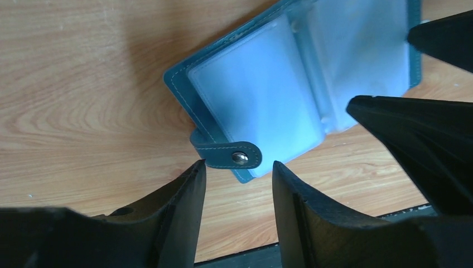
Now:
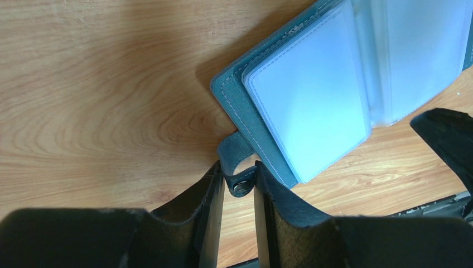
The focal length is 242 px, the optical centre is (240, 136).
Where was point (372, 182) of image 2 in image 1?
[377, 173]
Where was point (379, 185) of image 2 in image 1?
[385, 176]
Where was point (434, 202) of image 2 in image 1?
hidden
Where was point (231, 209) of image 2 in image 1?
[239, 192]
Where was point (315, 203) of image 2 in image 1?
[321, 191]
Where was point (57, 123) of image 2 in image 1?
[100, 104]
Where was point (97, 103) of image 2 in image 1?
[131, 88]
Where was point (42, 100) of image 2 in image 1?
[91, 85]
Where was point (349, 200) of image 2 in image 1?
[356, 190]
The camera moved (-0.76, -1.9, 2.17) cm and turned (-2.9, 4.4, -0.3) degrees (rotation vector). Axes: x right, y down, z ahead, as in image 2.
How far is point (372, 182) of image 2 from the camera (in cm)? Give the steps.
In image 1: (377, 173)
Lens distortion: small
With the camera's turn undone = (377, 173) rotated by (2.9, -4.4, 0.3) degrees = (353, 160)
Shift in y = 160 - 182 = -22 px
Pixels from centre = 160 - 136 = 24 px
Depth = (focal length * move down - pixels from centre * move ahead) / shift = (242 * (-1.9) - 24 * 2.17) / (-22) = (-459.8 - 52.08) / (-22) = -511.88 / (-22) = 23.3 cm
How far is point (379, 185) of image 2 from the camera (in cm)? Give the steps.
In image 1: (385, 176)
Lens distortion: small
With the camera's turn undone = (385, 176) rotated by (2.9, -4.4, 0.3) degrees = (360, 163)
Shift in y = 163 - 185 = -22 px
Pixels from centre = 163 - 136 = 27 px
Depth = (focal length * move down - pixels from centre * move ahead) / shift = (242 * (-1.9) - 27 * 2.17) / (-22) = (-459.8 - 58.59) / (-22) = -518.39 / (-22) = 23.6 cm
